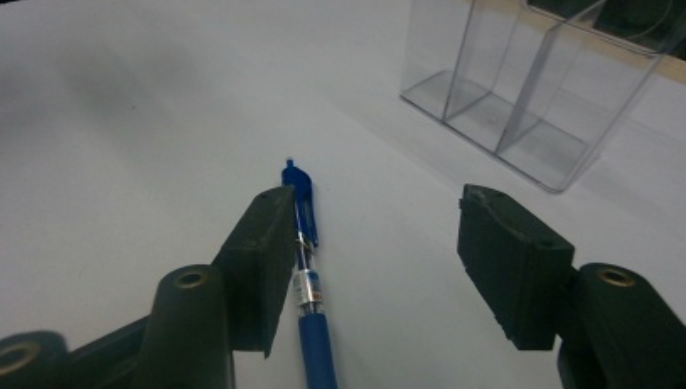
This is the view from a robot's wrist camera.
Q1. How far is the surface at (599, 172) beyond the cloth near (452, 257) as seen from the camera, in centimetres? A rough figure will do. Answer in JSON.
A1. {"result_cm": null}

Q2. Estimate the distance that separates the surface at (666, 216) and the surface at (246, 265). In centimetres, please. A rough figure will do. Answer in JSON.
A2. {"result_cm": 23}

